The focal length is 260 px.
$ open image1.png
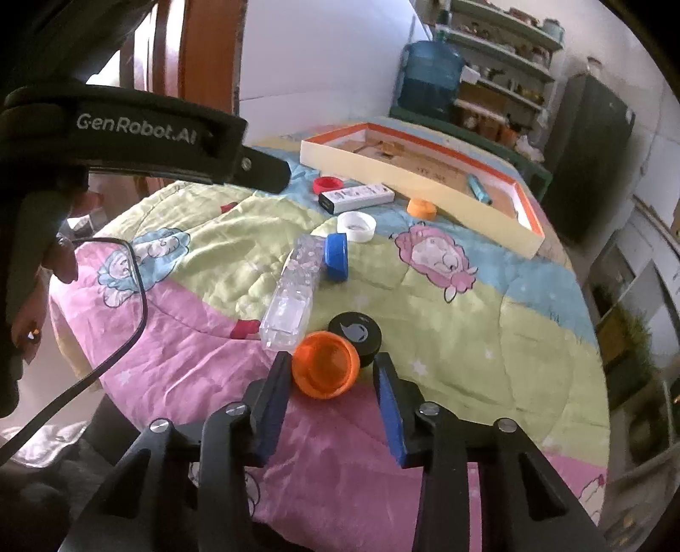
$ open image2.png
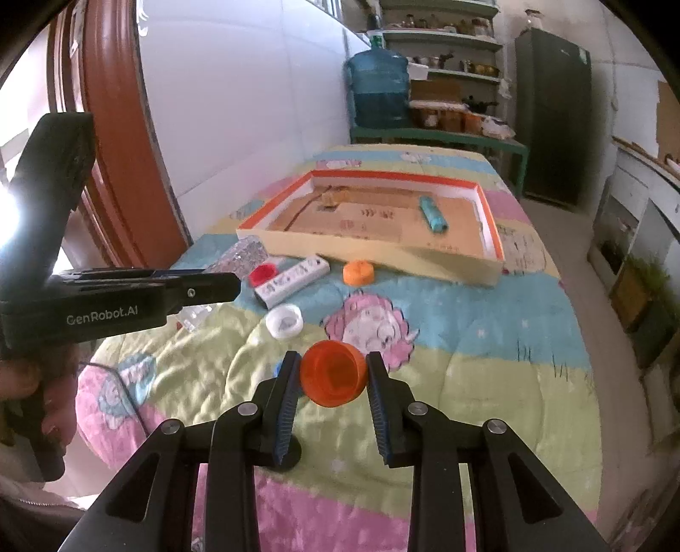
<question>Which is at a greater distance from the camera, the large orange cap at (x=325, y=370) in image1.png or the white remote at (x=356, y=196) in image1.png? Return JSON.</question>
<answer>{"estimate": "white remote"}</answer>
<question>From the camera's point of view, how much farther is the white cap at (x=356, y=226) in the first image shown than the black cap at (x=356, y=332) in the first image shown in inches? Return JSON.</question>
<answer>{"estimate_in": 3.3}</answer>
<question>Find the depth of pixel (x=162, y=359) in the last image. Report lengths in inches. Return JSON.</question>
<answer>{"estimate_in": 7.9}</answer>
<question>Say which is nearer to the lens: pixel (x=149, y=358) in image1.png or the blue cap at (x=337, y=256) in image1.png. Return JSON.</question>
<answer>{"estimate": "pixel (x=149, y=358) in image1.png"}</answer>
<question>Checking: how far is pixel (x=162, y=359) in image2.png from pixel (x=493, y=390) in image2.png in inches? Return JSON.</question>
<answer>{"estimate_in": 10.9}</answer>
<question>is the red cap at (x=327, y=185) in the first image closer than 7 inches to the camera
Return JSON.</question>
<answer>{"estimate": false}</answer>
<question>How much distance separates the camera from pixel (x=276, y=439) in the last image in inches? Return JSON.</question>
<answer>{"estimate_in": 2.5}</answer>
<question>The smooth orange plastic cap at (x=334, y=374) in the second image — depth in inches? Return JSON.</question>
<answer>{"estimate_in": 4.2}</answer>
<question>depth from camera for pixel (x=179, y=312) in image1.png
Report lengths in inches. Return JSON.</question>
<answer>{"estimate_in": 5.4}</answer>
